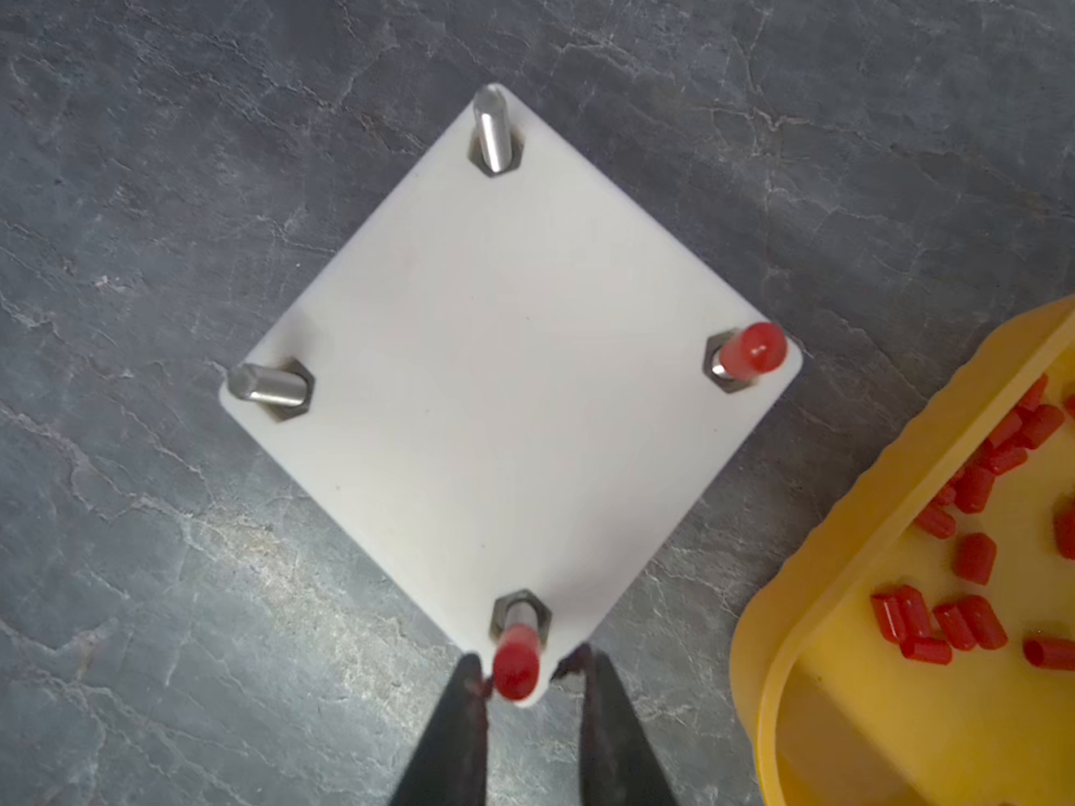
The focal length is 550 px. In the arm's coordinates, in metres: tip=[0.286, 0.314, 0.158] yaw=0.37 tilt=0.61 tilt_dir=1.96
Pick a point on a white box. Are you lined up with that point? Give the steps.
White box: at (502, 378)
Spot straight below the gripper: (532, 674)
Gap right in the image ≈ -0.008 m
Gap up in the image ≈ 0.056 m
Image right, in the arm's axes = (cos(yaw), sin(yaw)) = (cos(0.37), sin(0.37)) = (0.932, 0.362)
Image up, in the arm's axes = (-sin(yaw), cos(yaw)) = (-0.362, 0.932)
Move = gap right · image right + gap up · image up = -0.008 · (0.932, 0.362) + 0.056 · (-0.362, 0.932) = (-0.028, 0.049) m
New position = tip + move = (0.286, 0.314) + (-0.028, 0.049) = (0.258, 0.363) m
Length of the move = √((-0.028)² + 0.049²) = 0.056 m
Lined up (within 0.02 m)? 0.056 ≥ 0.02, so no
